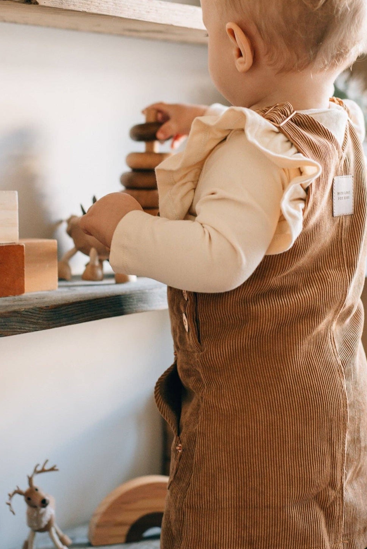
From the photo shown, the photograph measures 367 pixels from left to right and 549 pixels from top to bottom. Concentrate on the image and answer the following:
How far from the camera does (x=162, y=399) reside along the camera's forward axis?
100 cm

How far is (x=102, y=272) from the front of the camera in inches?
50.2

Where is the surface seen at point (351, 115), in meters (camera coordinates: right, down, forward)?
(0.23, -0.22, 1.08)

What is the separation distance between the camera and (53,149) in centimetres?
134

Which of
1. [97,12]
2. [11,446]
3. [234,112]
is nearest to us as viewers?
[234,112]

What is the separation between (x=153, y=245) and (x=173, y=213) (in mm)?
60

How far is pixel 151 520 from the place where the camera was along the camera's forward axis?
139cm

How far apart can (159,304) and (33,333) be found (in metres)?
0.30

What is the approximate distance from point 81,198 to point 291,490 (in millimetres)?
669

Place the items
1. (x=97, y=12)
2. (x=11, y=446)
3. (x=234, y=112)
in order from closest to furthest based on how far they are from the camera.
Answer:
1. (x=234, y=112)
2. (x=97, y=12)
3. (x=11, y=446)

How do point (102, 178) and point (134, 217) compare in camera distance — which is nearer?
point (134, 217)

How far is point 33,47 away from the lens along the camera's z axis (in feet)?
4.20

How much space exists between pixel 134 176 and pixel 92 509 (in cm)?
65

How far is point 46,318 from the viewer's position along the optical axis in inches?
39.9

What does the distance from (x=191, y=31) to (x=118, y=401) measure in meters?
0.70

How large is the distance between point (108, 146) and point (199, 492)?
2.31ft

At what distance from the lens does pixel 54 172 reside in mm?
1343

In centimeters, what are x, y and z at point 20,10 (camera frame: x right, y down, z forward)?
(-22, -35, 105)

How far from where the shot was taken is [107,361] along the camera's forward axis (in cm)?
150

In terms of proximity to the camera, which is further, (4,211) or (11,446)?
(11,446)

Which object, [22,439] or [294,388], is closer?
[294,388]

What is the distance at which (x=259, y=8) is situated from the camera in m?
0.85

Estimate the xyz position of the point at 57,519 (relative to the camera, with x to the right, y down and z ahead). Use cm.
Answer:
(-22, 43, 144)
